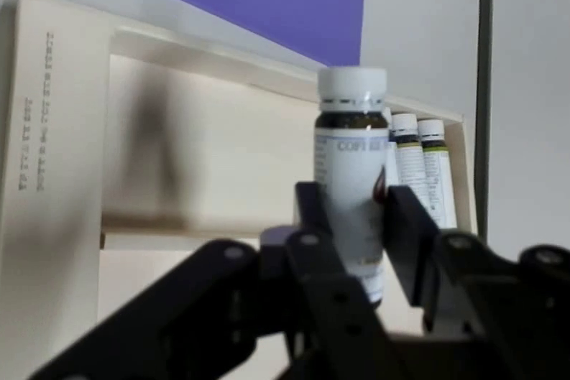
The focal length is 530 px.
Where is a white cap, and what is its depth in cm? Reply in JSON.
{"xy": [353, 88], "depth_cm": 16.2}
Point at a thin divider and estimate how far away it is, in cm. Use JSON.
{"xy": [172, 240], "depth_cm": 22.5}
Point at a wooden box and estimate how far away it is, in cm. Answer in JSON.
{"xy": [72, 115], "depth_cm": 20.4}
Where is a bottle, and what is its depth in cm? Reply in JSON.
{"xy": [351, 187], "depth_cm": 16.1}
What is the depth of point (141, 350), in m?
0.090
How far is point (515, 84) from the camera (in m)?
0.462
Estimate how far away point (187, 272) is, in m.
0.112
